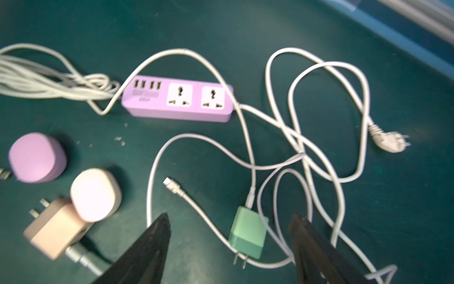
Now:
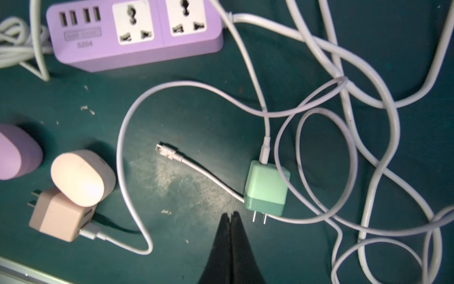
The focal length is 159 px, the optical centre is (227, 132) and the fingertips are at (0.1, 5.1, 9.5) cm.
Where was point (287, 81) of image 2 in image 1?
[269, 150]
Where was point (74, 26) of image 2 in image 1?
[141, 88]
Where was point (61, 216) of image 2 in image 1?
[59, 228]
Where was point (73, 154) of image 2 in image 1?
[99, 171]
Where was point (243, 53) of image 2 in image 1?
[243, 126]
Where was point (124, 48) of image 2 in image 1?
[168, 107]
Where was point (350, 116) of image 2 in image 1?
[311, 182]
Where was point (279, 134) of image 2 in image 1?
[262, 186]
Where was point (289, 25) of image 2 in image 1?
[271, 117]
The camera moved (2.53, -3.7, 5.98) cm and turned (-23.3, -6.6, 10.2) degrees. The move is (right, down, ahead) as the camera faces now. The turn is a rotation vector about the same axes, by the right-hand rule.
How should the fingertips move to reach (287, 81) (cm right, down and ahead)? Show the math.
In image 1: (269, 150)
Lens distortion: small
With the camera's turn undone = (269, 150) rotated by (23.3, 6.6, -10.2) degrees = (289, 73)
Parallax in y = 73 - 81 = -8 px, too small to triangulate
Depth: about 18.4 cm
Right of the camera: about 6.9 cm
Down from the camera: about -5.5 cm
Offset = (right, down, depth) - fingertips = (6.9, -5.5, 18.4) - (0.1, 5.1, 9.5) = (6.8, -10.6, 8.9) cm
Between the fingers? no
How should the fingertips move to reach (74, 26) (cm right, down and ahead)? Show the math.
In image 1: (141, 88)
Lens distortion: small
With the camera's turn undone = (141, 88) rotated by (23.3, 6.6, -10.2) degrees = (136, 29)
Parallax in x = 136 - 74 = 62 px
Pixels from centre = 136 - 227 = -91 px
Depth = (focal length * move right - pixels from centre * move ahead) / parallax = (159 * 2.53 - (-91) * 5.98) / 62 = (402.27 - (-544.18)) / 62 = 946.45 / 62 = 15.3 cm
Right of the camera: about -14.7 cm
Down from the camera: about -9.5 cm
Offset = (right, down, depth) - fingertips = (-14.7, -9.5, 15.3) - (0.1, 5.1, 9.5) = (-14.8, -14.6, 5.8) cm
Between the fingers? no
